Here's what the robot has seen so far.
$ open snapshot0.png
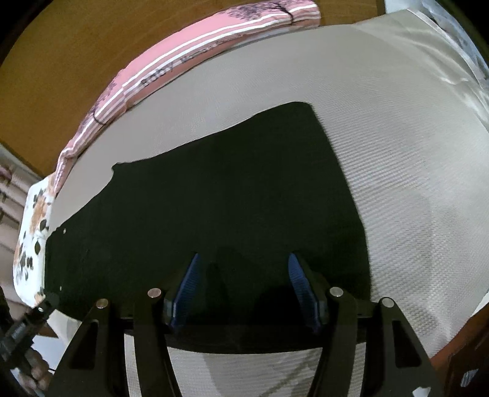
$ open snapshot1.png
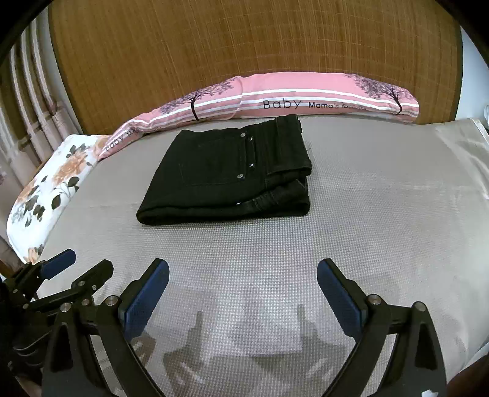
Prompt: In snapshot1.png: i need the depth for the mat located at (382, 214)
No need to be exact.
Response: 213 millimetres

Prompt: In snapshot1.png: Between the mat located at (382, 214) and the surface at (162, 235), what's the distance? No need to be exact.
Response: 322 millimetres

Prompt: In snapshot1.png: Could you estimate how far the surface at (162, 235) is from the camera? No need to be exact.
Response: 262 millimetres

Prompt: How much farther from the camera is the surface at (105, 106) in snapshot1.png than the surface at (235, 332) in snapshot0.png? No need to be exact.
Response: 529 millimetres

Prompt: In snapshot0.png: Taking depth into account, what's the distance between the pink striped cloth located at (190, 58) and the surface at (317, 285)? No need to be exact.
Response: 485 millimetres

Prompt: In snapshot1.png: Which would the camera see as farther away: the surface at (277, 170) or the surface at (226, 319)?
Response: the surface at (277, 170)

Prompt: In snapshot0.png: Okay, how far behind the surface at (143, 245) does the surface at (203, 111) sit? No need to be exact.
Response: 74 millimetres

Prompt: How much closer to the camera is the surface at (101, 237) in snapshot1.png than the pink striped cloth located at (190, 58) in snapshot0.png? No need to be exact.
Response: 43 millimetres

